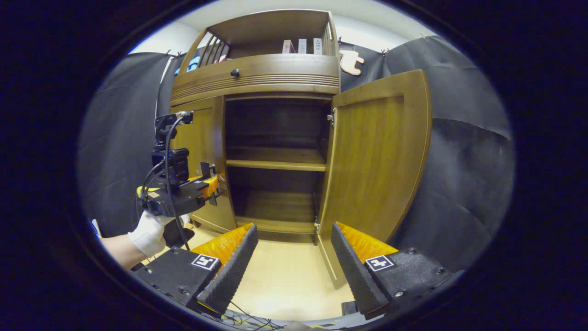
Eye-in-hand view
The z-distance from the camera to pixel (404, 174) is 5 inches.
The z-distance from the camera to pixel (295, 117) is 23 inches.
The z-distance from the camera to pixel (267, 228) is 18 inches.
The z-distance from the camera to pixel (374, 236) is 6 inches.
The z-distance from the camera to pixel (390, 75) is 29 inches.
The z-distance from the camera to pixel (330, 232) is 13 inches.
